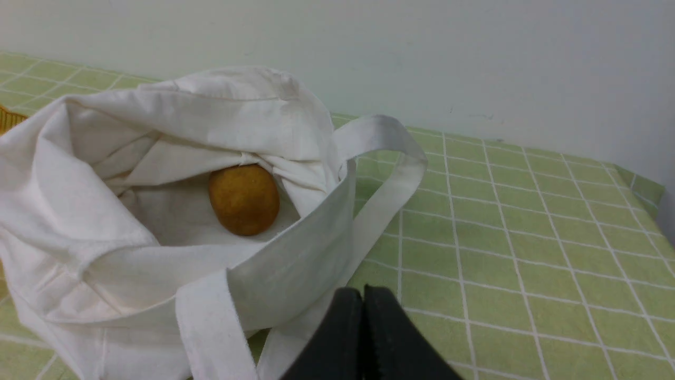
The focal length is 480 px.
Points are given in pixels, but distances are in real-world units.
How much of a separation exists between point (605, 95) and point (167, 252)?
20.52 inches

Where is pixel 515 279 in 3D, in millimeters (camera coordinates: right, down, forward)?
(143, 67, 388)

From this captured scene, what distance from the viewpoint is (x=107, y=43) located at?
1.830 feet

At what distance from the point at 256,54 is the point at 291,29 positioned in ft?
0.17

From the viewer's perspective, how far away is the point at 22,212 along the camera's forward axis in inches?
8.98

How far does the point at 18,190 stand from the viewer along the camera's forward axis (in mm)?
241

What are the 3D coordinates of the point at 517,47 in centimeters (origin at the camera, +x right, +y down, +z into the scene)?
(19.4, -16.3, 52.3)

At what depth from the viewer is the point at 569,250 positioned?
44.1cm

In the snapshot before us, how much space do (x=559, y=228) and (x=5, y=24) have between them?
0.65 m

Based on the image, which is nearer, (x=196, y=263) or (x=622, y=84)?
(x=196, y=263)

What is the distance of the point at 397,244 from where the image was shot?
1.278ft

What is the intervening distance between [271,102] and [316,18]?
204 mm

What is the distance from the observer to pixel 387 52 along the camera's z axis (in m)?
0.54

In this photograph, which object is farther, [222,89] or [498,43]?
[498,43]

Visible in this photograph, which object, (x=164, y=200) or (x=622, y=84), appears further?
(x=622, y=84)

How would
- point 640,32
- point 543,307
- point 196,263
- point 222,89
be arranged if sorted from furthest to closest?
point 640,32 > point 222,89 > point 196,263 > point 543,307

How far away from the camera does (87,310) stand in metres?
0.24

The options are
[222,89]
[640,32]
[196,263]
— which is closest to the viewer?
[196,263]

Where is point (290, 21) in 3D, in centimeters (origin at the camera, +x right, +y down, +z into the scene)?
(-5.3, -19.3, 52.7)

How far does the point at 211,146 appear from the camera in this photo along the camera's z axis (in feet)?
1.19

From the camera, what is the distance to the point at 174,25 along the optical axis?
0.54 metres

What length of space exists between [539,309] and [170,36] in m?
0.54

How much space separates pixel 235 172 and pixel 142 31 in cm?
28.9
